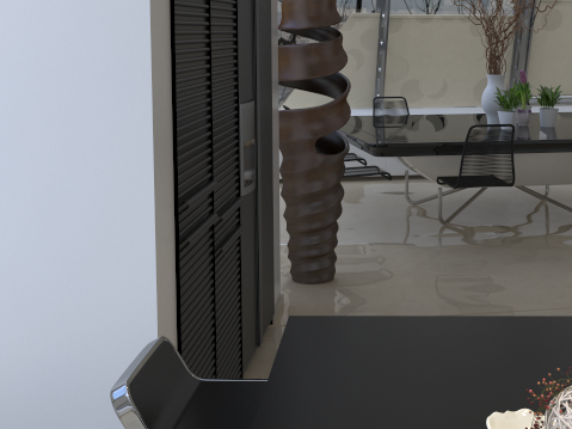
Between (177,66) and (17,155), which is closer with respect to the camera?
(17,155)

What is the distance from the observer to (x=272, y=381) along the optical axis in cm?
220

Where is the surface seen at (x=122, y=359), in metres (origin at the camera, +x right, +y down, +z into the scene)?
(-0.48, 0.43, 3.24)

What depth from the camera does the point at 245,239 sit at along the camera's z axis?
4776mm

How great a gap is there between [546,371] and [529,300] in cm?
402

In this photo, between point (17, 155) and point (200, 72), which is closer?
point (17, 155)

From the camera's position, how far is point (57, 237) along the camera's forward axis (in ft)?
10.5

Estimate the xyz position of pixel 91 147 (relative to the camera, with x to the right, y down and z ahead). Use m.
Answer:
(-0.56, -0.20, 3.13)

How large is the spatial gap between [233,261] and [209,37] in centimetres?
103

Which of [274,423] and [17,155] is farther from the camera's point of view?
[17,155]

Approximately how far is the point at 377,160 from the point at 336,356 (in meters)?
8.74

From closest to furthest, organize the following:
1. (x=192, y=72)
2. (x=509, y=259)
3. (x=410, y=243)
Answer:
1. (x=192, y=72)
2. (x=509, y=259)
3. (x=410, y=243)

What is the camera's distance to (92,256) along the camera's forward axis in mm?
3190

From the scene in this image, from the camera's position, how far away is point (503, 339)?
2.44 m

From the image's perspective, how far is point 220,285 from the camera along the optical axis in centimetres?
420

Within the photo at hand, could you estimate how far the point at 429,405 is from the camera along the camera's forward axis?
6.67 ft

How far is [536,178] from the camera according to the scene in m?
8.36

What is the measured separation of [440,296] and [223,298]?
2302 mm

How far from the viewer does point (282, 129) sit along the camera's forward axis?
21.3 feet

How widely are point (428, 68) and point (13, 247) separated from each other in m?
8.58

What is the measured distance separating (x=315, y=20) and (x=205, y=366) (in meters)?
2.97

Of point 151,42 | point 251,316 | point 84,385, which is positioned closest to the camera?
point 151,42

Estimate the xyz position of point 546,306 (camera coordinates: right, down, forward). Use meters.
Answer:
(1.49, 0.53, 5.99)
